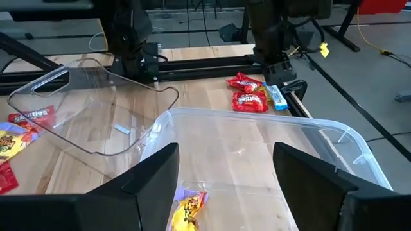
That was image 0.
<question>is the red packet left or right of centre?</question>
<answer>left</answer>
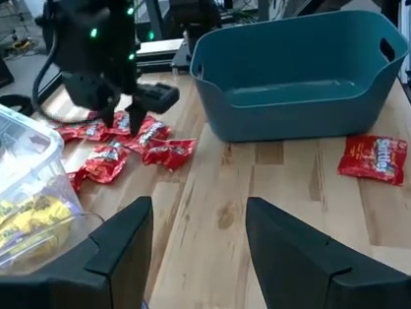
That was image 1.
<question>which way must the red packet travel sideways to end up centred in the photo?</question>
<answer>left</answer>
